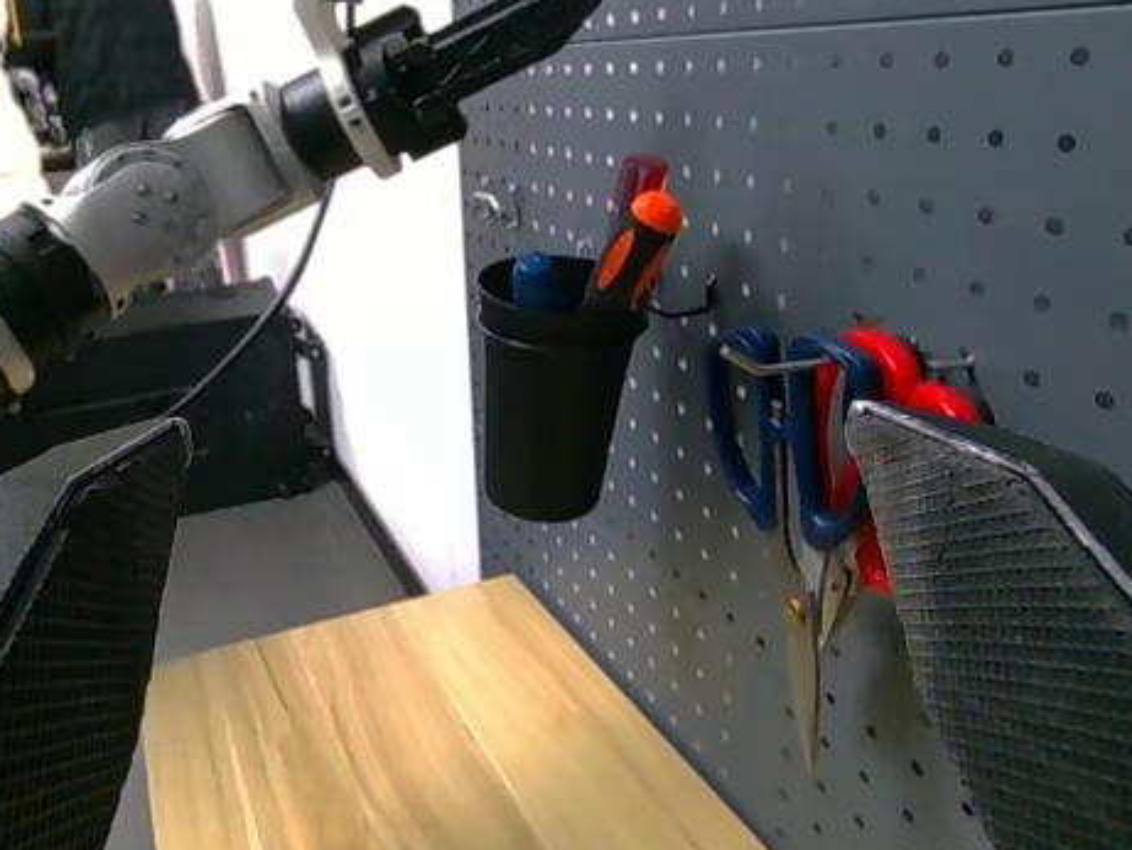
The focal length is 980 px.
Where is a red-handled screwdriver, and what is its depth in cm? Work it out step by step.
Position in the image: (627, 273)
Edge pixels: (605, 308), (669, 198)
Size in the image = √((669 − 605)² + (308 − 198)²) = 127 px
True size ≈ 5.4 cm
Depth = focal length × true size ÷ size in the image = 980 × 5.4 ÷ 127 = 41.7 cm
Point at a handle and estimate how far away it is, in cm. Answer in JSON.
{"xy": [757, 342], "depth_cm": 36.6}
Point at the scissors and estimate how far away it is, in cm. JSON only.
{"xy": [791, 428], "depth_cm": 33.2}
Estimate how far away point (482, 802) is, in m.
0.527
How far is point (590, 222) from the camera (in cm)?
55.3
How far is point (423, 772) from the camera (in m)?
0.556
